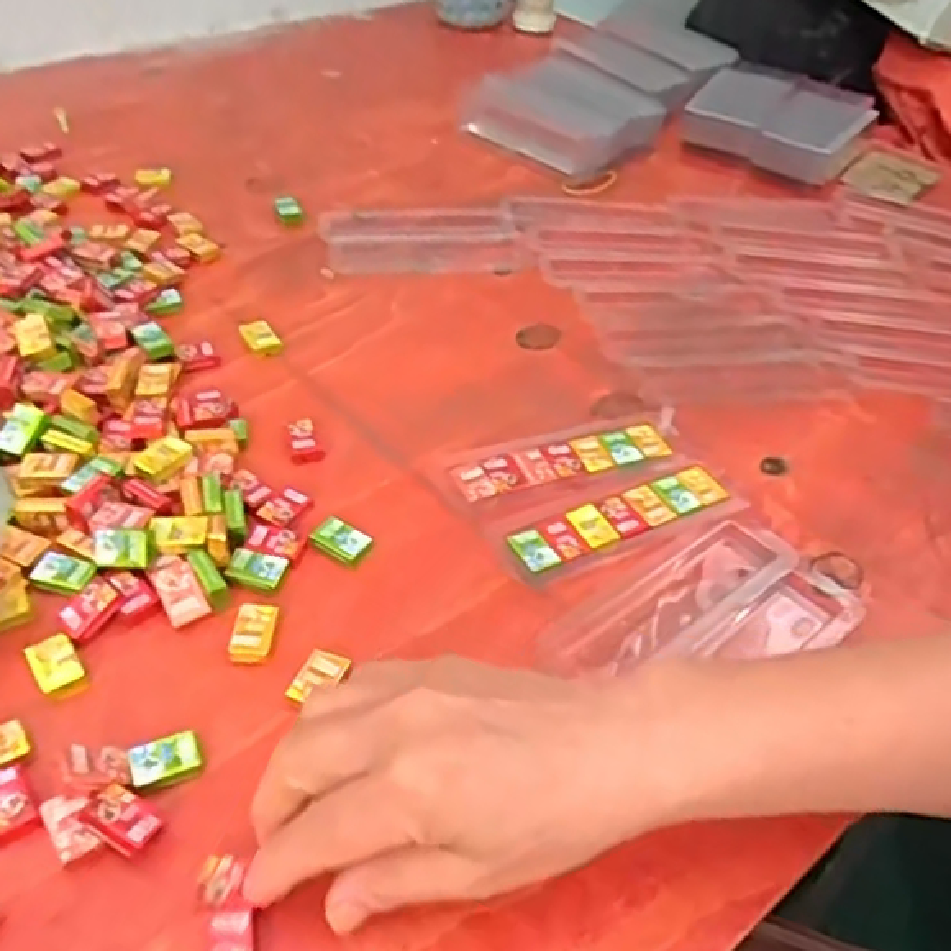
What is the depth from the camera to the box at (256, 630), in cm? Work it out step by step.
Opposite edges: (262, 604), (243, 664)
Real size across the view ≈ 2.7 cm
Size in the image = sqrt((262 - 243)^2 + (664 - 604)^2) = 63 px
Focal length ≈ 910 px
Distance = focal length * real size / size in the image = 910 * 2.7 / 63 = 39.0 cm
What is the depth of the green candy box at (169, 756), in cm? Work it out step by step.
Opposite edges: (129, 772), (201, 749)
Real size across the view ≈ 2.9 cm
Size in the image = sqrt((201 - 129)^2 + (772 - 749)^2) = 76 px
Distance = focal length * real size / size in the image = 910 * 2.9 / 76 = 34.7 cm
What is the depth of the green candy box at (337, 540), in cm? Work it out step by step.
Opposite edges: (316, 527), (365, 555)
Real size across the view ≈ 2.7 cm
Size in the image = sqrt((365 - 316)^2 + (555 - 527)^2) = 56 px
Distance = focal length * real size / size in the image = 910 * 2.7 / 56 = 43.9 cm
